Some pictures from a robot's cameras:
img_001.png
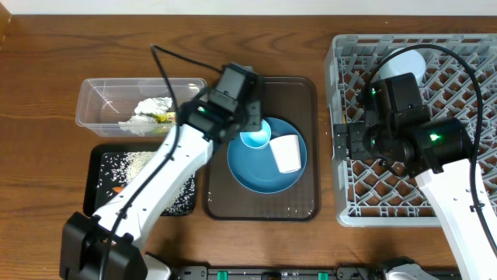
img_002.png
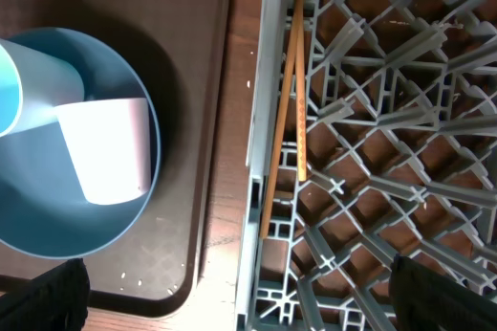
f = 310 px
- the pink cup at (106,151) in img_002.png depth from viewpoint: 25 centimetres
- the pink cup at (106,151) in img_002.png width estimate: 7 centimetres
